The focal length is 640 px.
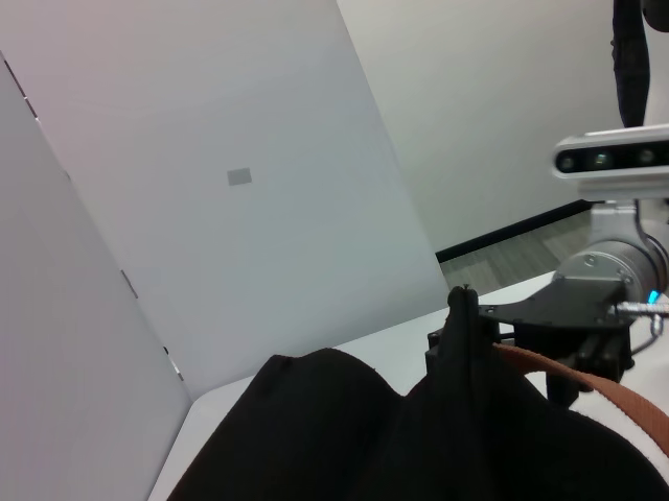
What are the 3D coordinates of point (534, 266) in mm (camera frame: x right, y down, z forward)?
(864, 56, 2671)

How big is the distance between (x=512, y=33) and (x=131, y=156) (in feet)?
6.521

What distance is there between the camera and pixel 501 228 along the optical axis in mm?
2803

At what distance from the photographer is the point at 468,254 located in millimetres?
3029

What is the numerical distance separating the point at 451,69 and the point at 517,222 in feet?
2.470

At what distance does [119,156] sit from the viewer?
82.4 cm

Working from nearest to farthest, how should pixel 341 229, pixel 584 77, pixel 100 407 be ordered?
pixel 100 407 < pixel 341 229 < pixel 584 77

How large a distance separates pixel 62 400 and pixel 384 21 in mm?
2055

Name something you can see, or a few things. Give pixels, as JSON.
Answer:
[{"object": "bag", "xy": [345, 428]}]

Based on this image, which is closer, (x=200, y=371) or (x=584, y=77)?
(x=200, y=371)

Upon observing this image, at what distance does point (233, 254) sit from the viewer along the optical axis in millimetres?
870

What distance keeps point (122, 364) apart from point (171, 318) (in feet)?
0.370

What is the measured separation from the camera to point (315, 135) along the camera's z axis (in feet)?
2.688

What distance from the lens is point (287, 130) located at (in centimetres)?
81.8

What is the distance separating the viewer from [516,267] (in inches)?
107.89

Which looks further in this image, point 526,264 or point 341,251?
point 526,264

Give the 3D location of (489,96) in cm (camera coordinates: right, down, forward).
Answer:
(64.0, -62.1, 253.0)

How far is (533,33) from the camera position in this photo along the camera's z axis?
2426 millimetres
